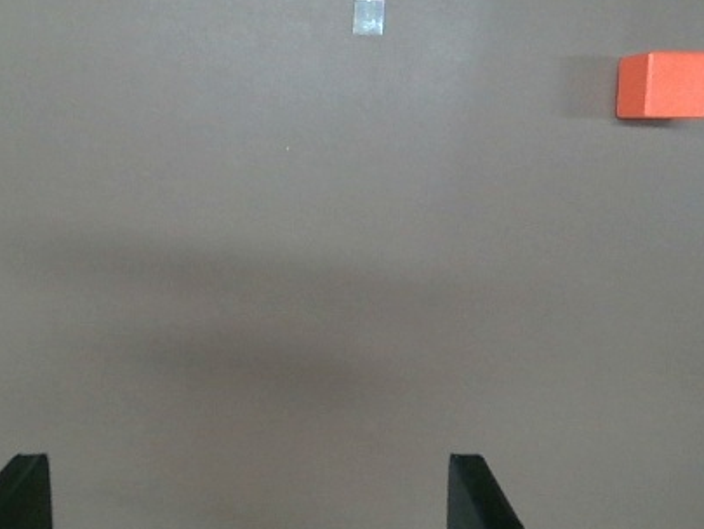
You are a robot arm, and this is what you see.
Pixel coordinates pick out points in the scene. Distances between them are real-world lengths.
The direct distance between point (362, 286) and point (367, 127) works out to 0.134 m.
Point (317, 312) lies at a distance from point (503, 244) of about 0.169 m.
The real-world distance between point (148, 268) and point (21, 218) is approximately 0.115 m.
